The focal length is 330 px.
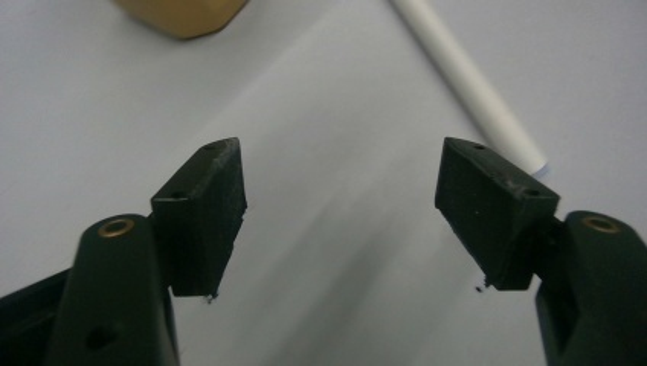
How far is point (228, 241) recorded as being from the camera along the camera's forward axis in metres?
0.09

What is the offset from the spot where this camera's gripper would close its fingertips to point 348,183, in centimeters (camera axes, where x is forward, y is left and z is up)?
(3.4, -0.6, -0.5)

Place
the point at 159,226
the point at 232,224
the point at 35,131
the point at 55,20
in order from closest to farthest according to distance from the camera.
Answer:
the point at 159,226, the point at 232,224, the point at 35,131, the point at 55,20

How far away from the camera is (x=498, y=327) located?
12.3cm

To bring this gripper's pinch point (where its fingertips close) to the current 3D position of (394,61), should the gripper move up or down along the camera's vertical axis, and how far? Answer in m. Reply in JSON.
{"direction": "up", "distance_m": 0.055}

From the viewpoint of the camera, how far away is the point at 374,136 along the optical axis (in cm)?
14.9

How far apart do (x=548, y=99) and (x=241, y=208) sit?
0.477 ft

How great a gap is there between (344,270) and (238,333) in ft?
0.15

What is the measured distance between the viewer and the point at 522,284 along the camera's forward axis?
81 millimetres

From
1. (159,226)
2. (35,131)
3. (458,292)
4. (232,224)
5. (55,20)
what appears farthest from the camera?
(55,20)

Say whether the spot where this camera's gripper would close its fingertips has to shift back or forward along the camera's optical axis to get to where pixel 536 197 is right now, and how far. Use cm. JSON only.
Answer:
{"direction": "back", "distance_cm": 3.6}

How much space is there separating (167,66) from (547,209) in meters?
0.17

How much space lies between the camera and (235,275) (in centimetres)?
13.1

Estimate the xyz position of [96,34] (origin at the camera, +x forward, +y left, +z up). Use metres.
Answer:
(0.172, 0.119, 0.078)

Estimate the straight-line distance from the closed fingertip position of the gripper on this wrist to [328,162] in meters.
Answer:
0.04

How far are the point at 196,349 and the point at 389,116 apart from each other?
0.408 ft

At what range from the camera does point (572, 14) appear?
0.17m

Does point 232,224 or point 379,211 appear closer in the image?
point 232,224

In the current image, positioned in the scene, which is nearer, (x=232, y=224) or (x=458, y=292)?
(x=232, y=224)

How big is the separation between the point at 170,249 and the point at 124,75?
0.13m

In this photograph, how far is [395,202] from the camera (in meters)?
0.14

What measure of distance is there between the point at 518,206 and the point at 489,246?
15 mm

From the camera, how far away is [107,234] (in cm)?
7.0

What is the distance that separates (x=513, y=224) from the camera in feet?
0.24

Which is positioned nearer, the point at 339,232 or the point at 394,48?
the point at 339,232

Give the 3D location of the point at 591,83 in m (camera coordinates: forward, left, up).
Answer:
(0.154, -0.126, 0.047)

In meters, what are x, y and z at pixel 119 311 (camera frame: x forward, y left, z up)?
(0.052, 0.033, -0.021)
